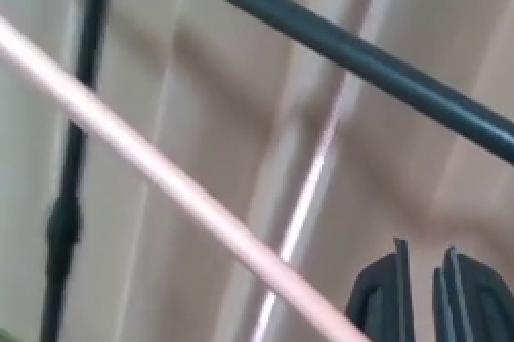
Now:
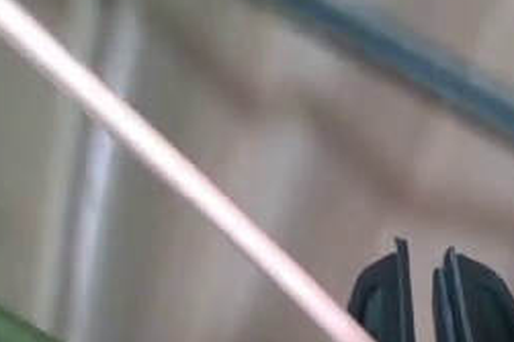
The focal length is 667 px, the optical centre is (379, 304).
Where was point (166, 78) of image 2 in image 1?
[347, 200]
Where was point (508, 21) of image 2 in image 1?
out of view
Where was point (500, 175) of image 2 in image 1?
out of view
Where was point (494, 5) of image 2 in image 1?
out of view
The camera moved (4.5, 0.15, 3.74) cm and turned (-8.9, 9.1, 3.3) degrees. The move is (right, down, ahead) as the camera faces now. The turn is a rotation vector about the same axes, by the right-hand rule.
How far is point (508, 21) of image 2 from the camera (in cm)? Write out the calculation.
Same point in image 1: out of view, so can't triangulate
Estimated depth ≈ 44.0 cm
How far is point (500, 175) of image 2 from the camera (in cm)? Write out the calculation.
Same point in image 1: out of view, so can't triangulate
Estimated depth ≈ 51.0 cm
